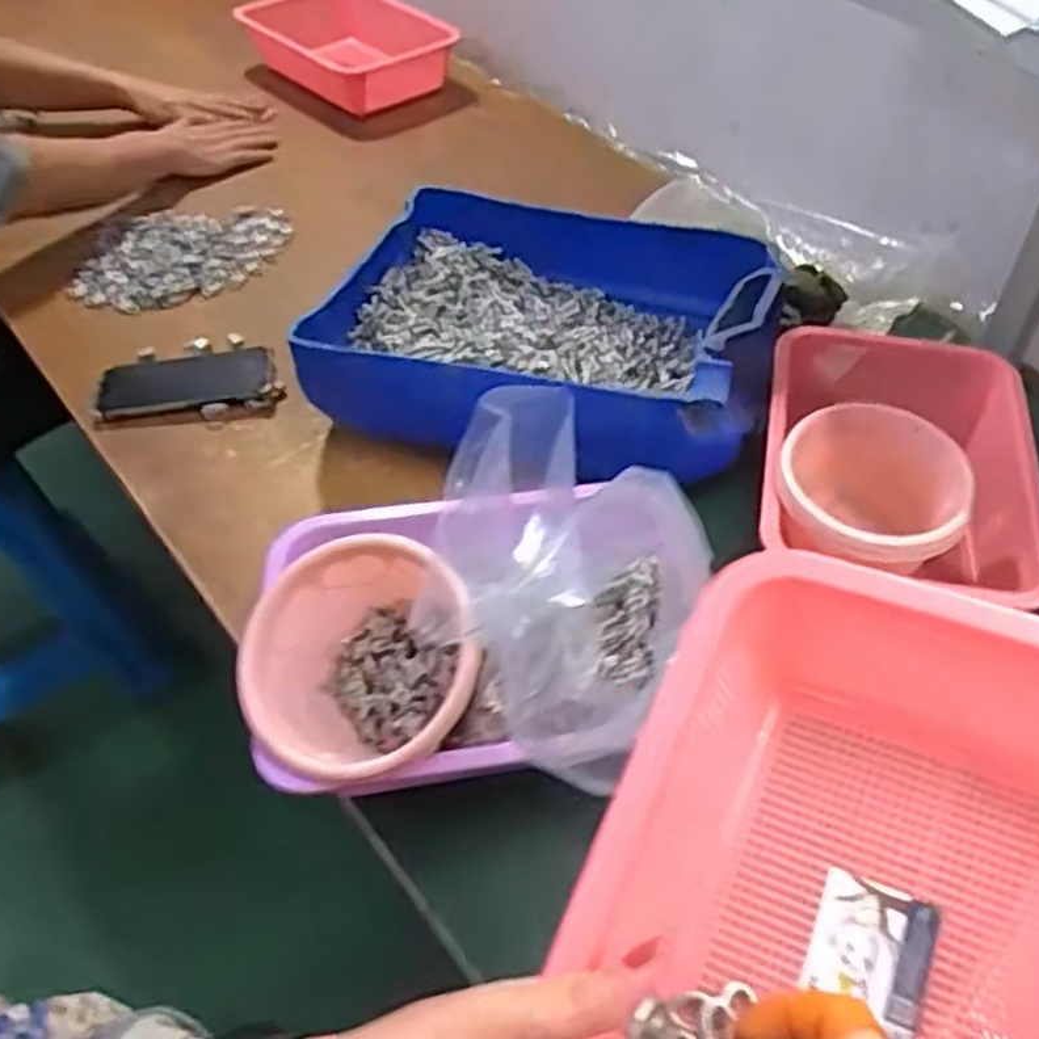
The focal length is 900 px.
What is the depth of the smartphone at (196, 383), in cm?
87.7
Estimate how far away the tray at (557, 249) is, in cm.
85.5
